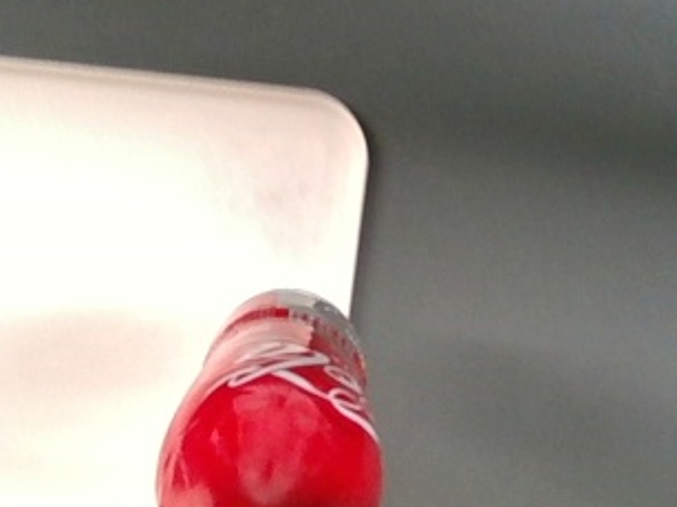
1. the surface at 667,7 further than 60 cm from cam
no
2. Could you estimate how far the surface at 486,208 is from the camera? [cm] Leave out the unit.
48
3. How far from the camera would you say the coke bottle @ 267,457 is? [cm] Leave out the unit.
16
